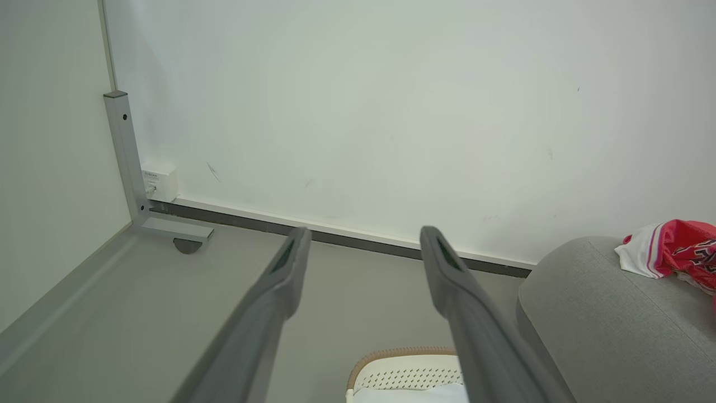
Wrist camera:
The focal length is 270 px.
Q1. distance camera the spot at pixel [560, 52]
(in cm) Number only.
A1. 60.2

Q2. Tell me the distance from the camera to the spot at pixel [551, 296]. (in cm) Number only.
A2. 60.1

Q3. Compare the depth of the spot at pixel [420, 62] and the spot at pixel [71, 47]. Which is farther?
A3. spot at pixel [420, 62]

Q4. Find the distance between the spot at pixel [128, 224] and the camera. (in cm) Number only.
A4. 63.9

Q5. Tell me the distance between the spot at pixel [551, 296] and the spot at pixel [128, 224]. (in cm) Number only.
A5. 100.6

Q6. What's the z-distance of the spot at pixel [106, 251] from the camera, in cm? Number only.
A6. 60.9

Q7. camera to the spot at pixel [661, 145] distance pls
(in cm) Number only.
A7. 70.5

